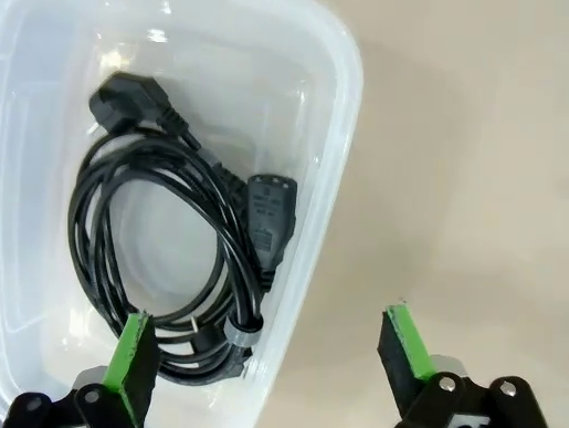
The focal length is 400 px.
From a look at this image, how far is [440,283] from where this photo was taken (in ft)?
0.934

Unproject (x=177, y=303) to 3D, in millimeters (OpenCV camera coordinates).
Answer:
(-85, 71, 304)

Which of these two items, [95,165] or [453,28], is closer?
[453,28]

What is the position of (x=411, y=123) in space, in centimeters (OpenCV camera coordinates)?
(8.5, -6.1, 25.5)

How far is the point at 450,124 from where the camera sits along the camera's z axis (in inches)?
9.92

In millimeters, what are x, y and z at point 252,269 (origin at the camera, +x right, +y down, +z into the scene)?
(-16, 28, 201)

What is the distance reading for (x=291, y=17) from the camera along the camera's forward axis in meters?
0.141

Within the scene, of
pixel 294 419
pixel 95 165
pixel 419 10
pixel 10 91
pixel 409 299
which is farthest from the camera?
pixel 294 419

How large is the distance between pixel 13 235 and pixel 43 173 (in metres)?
0.052

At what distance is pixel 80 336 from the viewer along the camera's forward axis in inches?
12.89

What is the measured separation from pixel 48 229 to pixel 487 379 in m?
0.396

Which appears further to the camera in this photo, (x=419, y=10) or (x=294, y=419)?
(x=294, y=419)

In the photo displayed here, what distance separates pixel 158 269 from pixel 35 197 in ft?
0.364

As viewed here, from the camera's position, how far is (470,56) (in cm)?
23.7

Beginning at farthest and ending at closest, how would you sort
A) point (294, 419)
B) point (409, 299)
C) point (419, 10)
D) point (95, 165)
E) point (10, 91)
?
1. point (294, 419)
2. point (409, 299)
3. point (95, 165)
4. point (419, 10)
5. point (10, 91)

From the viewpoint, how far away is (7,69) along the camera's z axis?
0.187 metres

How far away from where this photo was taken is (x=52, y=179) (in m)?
0.274

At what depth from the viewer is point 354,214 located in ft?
0.914

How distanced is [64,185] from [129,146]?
81 mm

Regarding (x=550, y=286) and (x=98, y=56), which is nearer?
(x=98, y=56)

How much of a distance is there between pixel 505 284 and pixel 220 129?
0.800 feet

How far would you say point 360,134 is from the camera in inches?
10.33

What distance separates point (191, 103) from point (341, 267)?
0.516 feet
